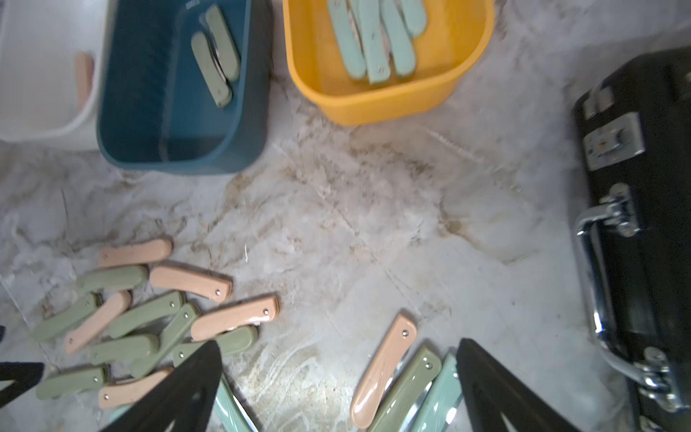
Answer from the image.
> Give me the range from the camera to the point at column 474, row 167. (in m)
Depth: 0.23 m.
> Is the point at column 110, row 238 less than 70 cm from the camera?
Yes.
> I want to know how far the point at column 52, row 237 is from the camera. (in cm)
Approximately 32 cm.
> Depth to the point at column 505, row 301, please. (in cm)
Around 21 cm.
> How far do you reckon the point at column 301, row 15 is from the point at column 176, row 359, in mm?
It's about 356 mm.
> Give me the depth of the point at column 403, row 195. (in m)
Approximately 0.24 m.
